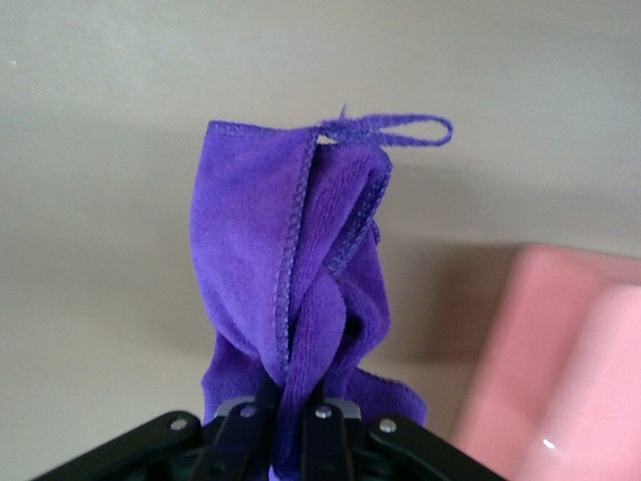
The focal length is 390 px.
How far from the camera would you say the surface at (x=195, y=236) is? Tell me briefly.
The surface at (x=195, y=236) has a depth from the camera of 14.3 centimeters.
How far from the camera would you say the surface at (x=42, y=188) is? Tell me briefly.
The surface at (x=42, y=188) has a depth from the camera of 27.0 centimeters.
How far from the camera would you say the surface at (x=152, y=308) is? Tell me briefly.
The surface at (x=152, y=308) has a depth from the camera of 30.0 centimeters.
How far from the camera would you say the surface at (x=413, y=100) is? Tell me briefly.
The surface at (x=413, y=100) has a depth from the camera of 25.6 centimeters.
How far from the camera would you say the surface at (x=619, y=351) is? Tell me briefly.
The surface at (x=619, y=351) has a depth from the camera of 24.2 centimeters.
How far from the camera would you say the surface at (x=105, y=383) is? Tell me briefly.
The surface at (x=105, y=383) has a depth from the camera of 32.2 centimeters.
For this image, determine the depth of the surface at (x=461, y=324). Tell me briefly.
The depth of the surface at (x=461, y=324) is 31.0 centimeters.
